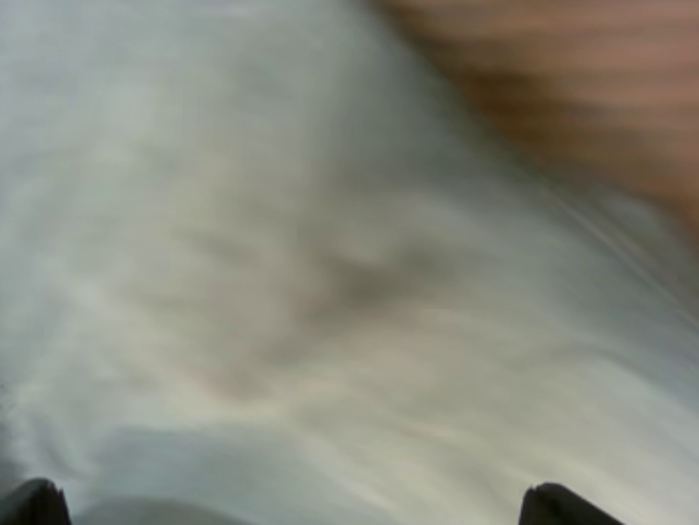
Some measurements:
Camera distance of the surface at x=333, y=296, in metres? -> The surface at x=333, y=296 sits about 0.205m away.
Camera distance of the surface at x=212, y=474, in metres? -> The surface at x=212, y=474 sits about 0.244m away.
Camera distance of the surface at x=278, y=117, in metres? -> The surface at x=278, y=117 sits about 0.187m away.
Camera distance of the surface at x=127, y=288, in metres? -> The surface at x=127, y=288 sits about 0.221m away.
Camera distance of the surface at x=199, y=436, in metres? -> The surface at x=199, y=436 sits about 0.239m away.
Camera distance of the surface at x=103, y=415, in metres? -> The surface at x=103, y=415 sits about 0.245m away.
